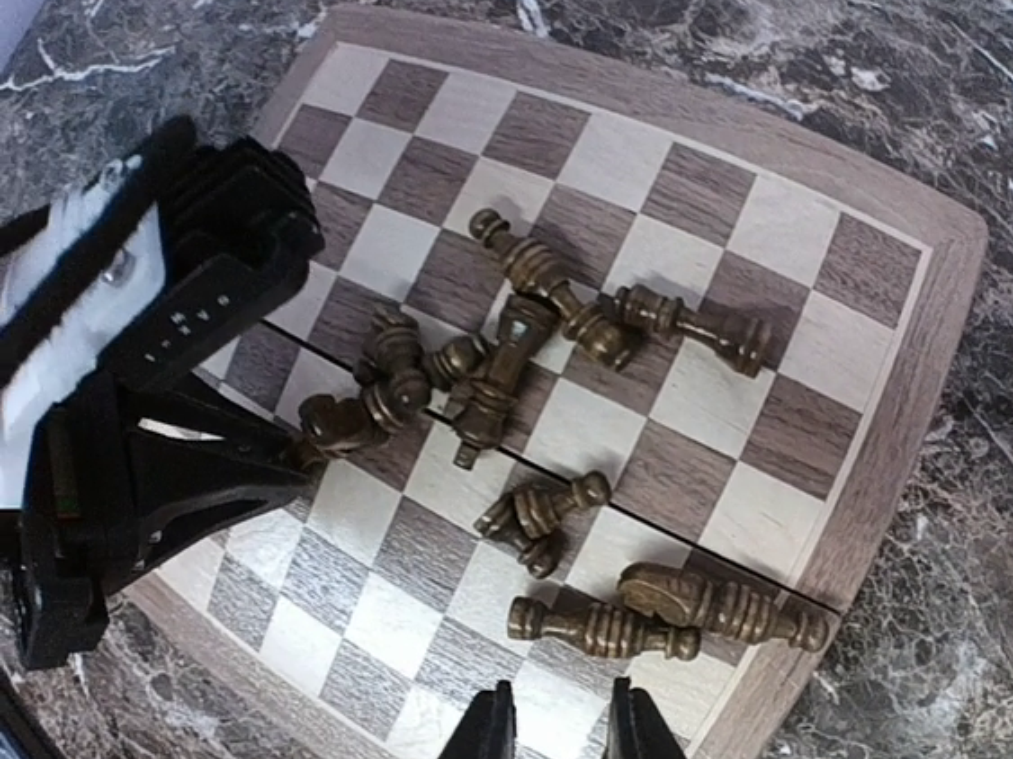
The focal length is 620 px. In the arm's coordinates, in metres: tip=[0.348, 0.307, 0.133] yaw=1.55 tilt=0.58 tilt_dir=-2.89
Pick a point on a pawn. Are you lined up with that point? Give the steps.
Pawn: at (601, 630)
Where the gripper would land: (609, 610)
Offset right in the image ≈ -0.002 m
Offset up in the image ≈ -0.006 m
Image right, in the arm's axes = (cos(yaw), sin(yaw)) = (cos(1.55), sin(1.55)) = (0.021, 1.000)
Image up, in the arm's axes = (-sin(yaw), cos(yaw)) = (-1.000, 0.021)
Move = offset right × image right + offset up × image up = -0.002 × (0.021, 1.000) + (-0.006) × (-1.000, 0.021) = (0.006, -0.002) m
Target = tip + move = (0.348, 0.307) + (0.006, -0.002) = (0.354, 0.305) m
Distance to move = √(0.006² + (-0.002)²) = 0.006 m
Lined up (within 0.02 m)? 0.006 < 0.02, so yes
